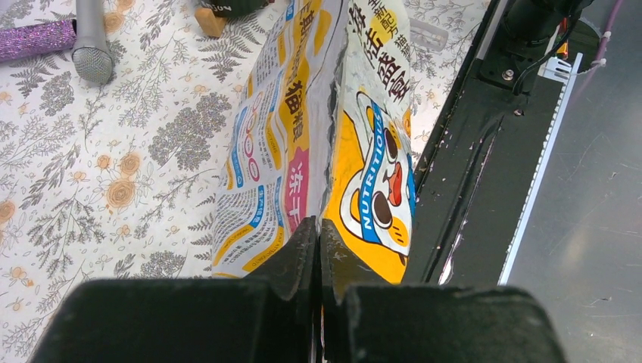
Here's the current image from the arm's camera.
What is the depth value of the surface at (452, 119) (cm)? 42.9 cm
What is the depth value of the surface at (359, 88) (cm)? 19.8 cm
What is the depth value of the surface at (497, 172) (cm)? 40.4 cm
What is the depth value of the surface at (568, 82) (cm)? 43.0 cm
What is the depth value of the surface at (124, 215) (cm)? 42.2 cm
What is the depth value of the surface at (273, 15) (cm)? 49.4 cm
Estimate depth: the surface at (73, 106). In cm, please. 47.3 cm
